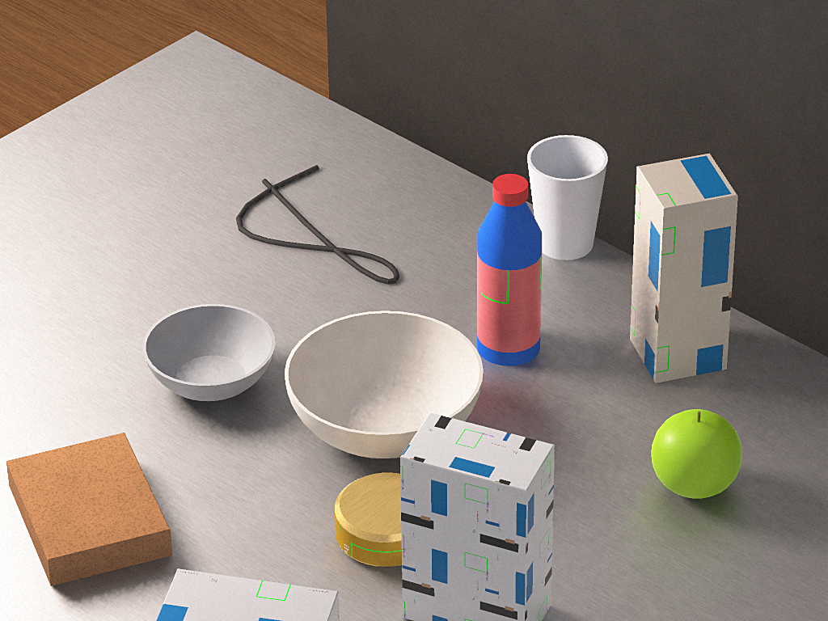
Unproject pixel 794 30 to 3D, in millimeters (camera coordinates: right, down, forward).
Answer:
(350, -258, 2854)

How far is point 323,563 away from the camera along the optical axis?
251.9cm

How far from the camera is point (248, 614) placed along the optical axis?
2.36 meters

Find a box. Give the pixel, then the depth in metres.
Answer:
[88,509], 2.531 metres

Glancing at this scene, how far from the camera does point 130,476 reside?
8.407 feet

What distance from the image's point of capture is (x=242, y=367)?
271.6 centimetres

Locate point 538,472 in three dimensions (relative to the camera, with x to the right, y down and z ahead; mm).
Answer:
(95, 123, 2352)

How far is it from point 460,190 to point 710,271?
368 mm

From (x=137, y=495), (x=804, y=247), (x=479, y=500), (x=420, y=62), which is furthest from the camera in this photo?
(x=420, y=62)

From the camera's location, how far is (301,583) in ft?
8.20

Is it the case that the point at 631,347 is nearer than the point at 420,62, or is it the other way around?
the point at 631,347

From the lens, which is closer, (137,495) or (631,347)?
(137,495)

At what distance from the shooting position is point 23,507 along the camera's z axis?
254.8 centimetres

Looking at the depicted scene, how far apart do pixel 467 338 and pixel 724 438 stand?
0.31 m

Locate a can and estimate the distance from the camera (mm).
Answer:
(371,520), 2507 mm

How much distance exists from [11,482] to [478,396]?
1.298ft

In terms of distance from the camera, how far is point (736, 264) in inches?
120.38

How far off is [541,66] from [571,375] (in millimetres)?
514

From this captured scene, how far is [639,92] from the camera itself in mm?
3041
